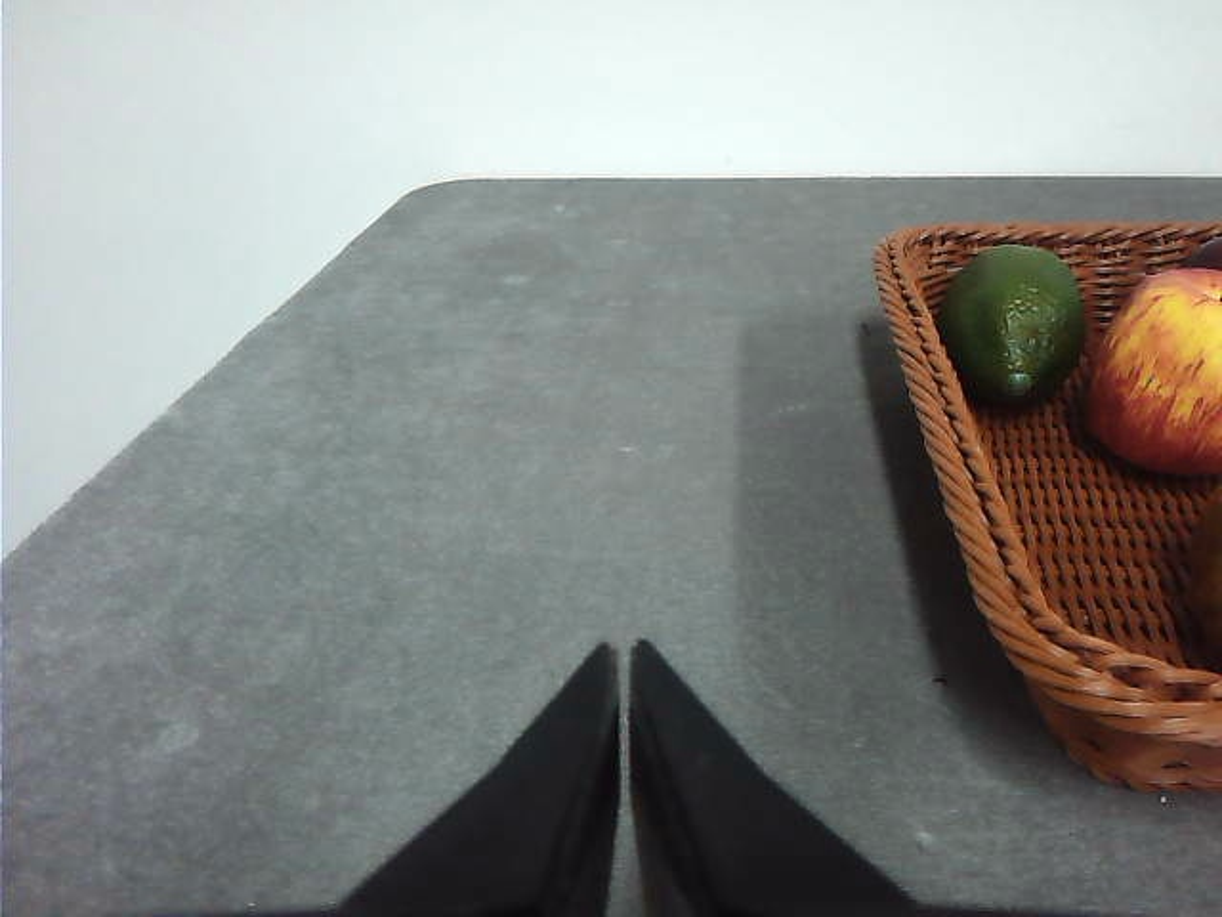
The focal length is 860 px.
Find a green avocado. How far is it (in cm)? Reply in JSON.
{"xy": [1012, 319], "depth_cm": 34.4}
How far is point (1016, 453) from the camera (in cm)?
34.1
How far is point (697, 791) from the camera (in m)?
0.08
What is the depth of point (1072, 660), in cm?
19.2
